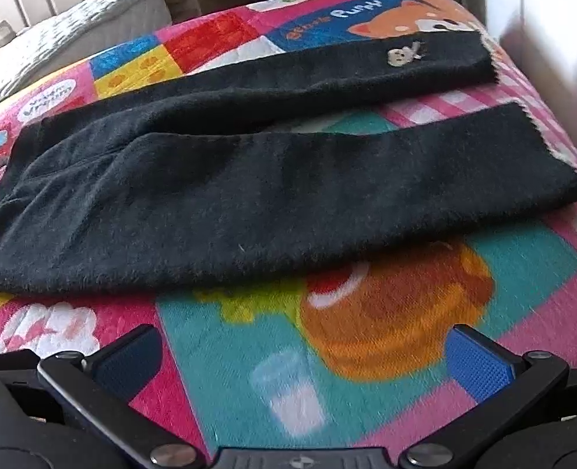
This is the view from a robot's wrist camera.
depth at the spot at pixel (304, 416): 166 mm
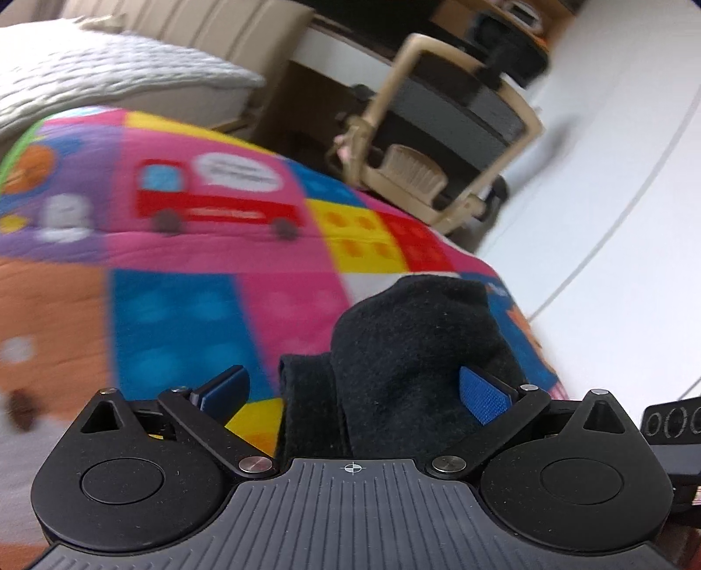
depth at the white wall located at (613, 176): 551 mm
